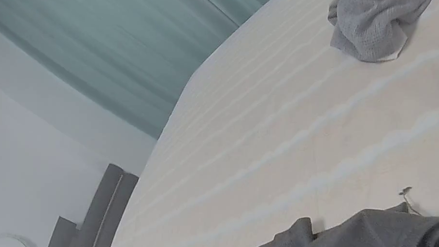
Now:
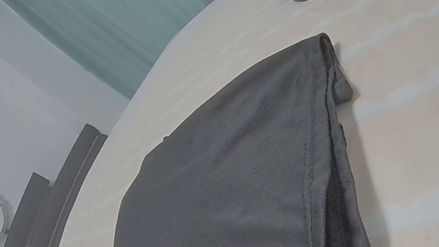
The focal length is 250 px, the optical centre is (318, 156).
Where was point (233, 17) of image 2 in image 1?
[267, 66]
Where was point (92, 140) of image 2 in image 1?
[117, 179]
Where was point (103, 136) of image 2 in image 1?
[130, 177]
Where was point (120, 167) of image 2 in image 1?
out of view
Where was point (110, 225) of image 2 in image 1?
out of view
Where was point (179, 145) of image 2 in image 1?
out of view
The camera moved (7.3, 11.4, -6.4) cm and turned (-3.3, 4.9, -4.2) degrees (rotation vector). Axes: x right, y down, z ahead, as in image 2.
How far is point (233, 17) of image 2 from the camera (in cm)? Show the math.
Same point in image 1: (267, 66)
Lens distortion: too large to triangulate
Depth by eye ~ 55.8 cm
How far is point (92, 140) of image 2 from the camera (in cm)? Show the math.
Same point in image 1: (117, 179)
Lens distortion: too large to triangulate
Depth by eye ~ 182.3 cm
